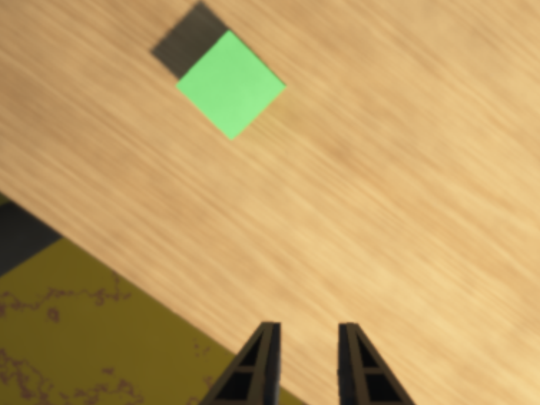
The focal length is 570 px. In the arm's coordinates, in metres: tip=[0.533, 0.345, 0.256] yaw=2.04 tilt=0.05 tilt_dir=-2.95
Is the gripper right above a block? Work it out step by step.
Block: pixel (231, 85)
Going straight down, the gripper lands at: (306, 156)
Offset right in the image ≈ -0.052 m
Offset up in the image ≈ 0.056 m
Image right, in the arm's axes = (cos(yaw), sin(yaw)) = (cos(2.04), sin(2.04)) = (-0.452, 0.892)
Image up, in the arm's axes = (-sin(yaw), cos(yaw)) = (-0.892, -0.452)
Move = offset right × image right + offset up × image up = -0.052 × (-0.452, 0.892) + 0.056 × (-0.892, -0.452) = (-0.026, -0.072) m
New position = tip + move = (0.533, 0.345) + (-0.026, -0.072) = (0.507, 0.273) m
Distance to move = √((-0.026)² + (-0.072)²) = 0.077 m
Lined up (within 0.02 m)? 0.077 ≥ 0.02, so no
